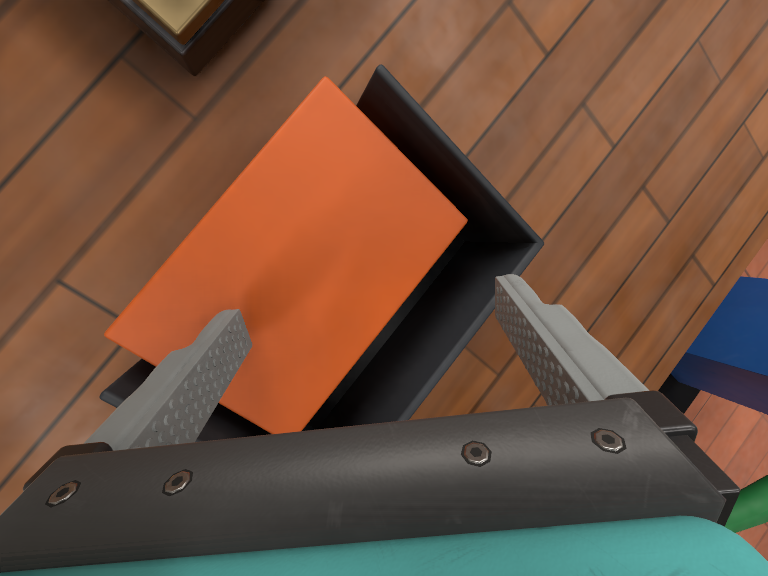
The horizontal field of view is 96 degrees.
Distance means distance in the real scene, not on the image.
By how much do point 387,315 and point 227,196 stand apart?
98 mm

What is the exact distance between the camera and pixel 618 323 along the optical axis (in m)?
0.334

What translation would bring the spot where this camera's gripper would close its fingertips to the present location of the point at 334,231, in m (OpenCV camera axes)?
(-0.018, -0.039, 0.021)

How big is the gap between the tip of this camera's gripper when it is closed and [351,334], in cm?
3.6

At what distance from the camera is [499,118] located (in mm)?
270

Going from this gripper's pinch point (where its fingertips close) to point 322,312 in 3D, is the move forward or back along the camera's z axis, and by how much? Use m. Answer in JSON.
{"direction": "forward", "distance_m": 0.026}

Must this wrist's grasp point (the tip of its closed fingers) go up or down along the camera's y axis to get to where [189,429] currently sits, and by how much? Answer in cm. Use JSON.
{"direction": "down", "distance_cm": 3.4}

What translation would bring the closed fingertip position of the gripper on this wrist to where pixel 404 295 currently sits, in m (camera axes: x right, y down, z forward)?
(0.018, -0.007, 0.037)

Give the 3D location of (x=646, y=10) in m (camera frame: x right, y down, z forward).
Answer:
(0.224, -0.237, 0.292)

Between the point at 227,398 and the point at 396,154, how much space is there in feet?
0.493

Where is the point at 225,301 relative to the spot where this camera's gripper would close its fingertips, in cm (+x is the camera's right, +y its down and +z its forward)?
(-6.9, -0.4, 1.2)

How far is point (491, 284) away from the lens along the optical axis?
0.667 feet

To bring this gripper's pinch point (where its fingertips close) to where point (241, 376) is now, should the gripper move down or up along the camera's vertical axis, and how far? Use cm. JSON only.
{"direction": "down", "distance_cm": 3.3}

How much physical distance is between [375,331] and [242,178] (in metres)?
0.100

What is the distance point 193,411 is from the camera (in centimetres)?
11.1

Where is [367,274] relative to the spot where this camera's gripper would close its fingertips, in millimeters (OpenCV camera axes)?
(-2, -18, 29)

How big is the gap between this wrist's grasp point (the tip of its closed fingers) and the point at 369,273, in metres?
0.035

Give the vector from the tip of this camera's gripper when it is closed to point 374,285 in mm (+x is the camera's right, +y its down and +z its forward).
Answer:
(2, -12, 31)

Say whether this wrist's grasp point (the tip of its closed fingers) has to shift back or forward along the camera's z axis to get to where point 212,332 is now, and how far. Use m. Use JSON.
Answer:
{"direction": "back", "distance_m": 0.019}

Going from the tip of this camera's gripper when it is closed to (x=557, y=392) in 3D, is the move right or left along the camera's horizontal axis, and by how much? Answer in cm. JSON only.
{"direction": "right", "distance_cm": 5.5}
